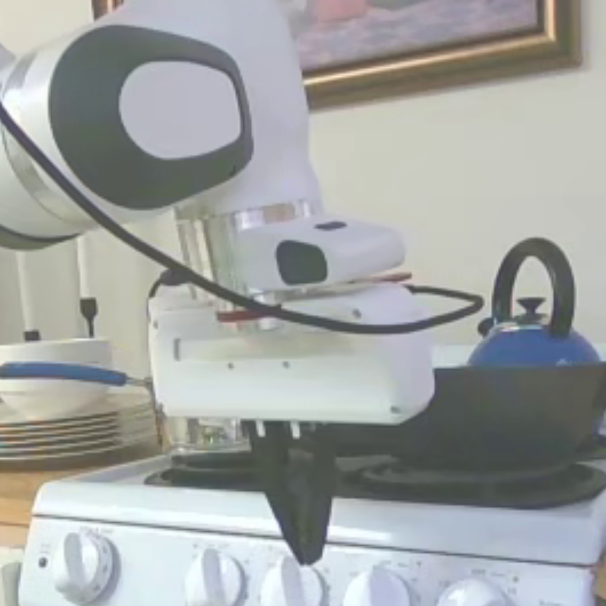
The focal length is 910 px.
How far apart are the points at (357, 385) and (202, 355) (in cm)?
12.0
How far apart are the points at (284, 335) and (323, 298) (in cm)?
4.8
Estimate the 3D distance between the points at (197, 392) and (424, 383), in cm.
15.7
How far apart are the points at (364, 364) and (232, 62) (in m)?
0.17
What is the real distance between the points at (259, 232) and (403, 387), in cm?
11.5
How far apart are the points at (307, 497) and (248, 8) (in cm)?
27.8
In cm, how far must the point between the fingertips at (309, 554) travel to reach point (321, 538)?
1.5
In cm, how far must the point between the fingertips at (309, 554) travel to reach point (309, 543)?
1.9
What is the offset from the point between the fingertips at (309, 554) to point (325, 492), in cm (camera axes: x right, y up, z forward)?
1.0, 4.1, -1.3
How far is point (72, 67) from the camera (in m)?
0.41
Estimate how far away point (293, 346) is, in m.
0.52
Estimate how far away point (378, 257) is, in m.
0.48
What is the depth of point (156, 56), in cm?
41.7
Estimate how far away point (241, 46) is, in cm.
47.1
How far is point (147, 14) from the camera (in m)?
0.45
